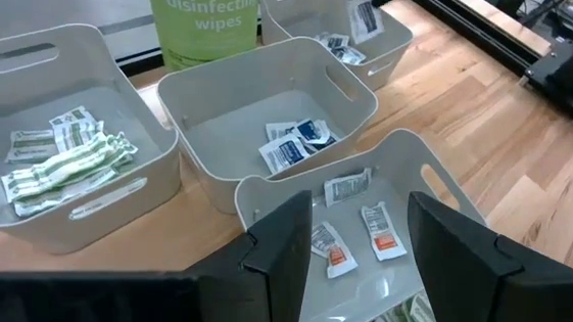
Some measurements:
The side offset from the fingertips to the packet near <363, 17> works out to 3.2 cm right.
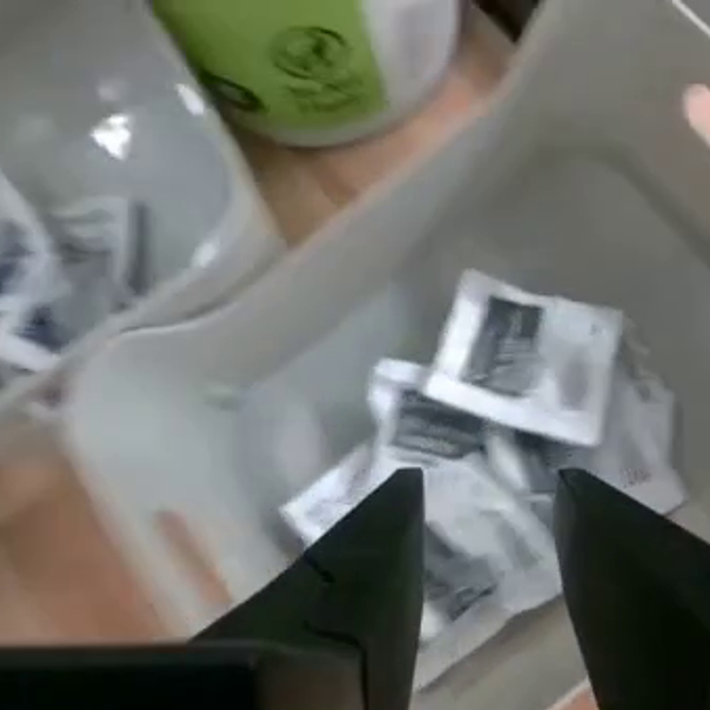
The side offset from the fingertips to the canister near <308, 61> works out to 5.0 cm left.
